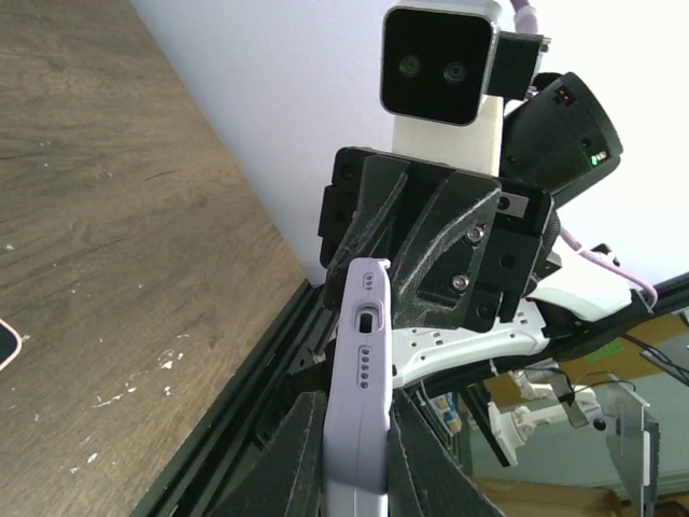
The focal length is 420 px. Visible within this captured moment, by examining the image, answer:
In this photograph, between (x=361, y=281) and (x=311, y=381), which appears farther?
(x=311, y=381)

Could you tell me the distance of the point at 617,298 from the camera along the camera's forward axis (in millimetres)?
426

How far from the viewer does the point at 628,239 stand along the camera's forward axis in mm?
704

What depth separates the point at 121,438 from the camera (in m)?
0.35

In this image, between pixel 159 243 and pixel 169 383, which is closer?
pixel 169 383

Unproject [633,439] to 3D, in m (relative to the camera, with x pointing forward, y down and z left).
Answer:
(0.701, 0.299, -0.479)

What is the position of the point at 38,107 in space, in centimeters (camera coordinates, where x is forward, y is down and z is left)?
(42.6, -15.8, 31.8)

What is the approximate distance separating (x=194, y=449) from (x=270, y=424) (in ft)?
0.35

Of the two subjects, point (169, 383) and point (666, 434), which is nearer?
point (169, 383)

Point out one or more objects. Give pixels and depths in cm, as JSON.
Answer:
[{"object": "case", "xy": [364, 366], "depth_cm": 8.4}]

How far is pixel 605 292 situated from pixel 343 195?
0.34 m

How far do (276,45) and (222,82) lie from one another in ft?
0.39

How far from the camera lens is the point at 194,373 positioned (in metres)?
0.45

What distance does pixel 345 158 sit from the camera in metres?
0.20

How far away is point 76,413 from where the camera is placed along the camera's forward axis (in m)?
0.33

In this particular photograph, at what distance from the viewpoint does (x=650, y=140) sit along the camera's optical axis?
2.116ft

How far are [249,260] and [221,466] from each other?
11.79 inches

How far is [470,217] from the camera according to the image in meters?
0.15
